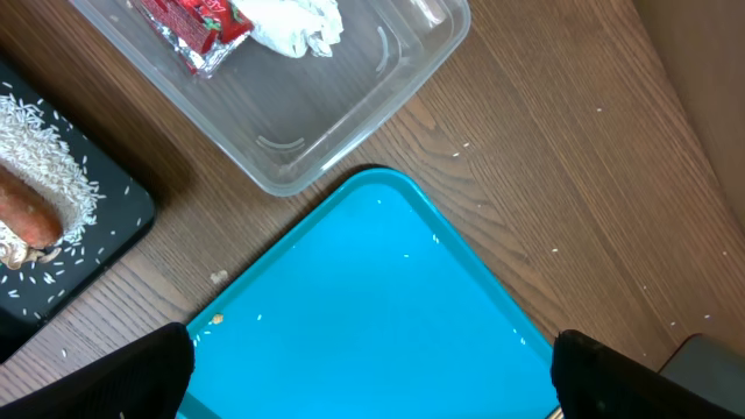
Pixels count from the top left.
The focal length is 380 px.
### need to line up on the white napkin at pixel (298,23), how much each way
Left 56 mm, up 74 mm.

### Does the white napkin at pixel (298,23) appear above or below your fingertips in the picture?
Above.

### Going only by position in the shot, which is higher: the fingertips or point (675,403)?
The fingertips.

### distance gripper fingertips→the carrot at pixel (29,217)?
Approximately 314 mm.

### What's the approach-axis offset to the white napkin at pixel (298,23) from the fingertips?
Approximately 240 mm.

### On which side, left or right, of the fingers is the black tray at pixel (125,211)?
Left.

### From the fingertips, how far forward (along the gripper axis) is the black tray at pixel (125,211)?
Approximately 197 mm.

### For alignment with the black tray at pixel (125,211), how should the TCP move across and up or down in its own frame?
Left 198 mm, down 59 mm.

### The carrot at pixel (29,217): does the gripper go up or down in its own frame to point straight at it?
Down.

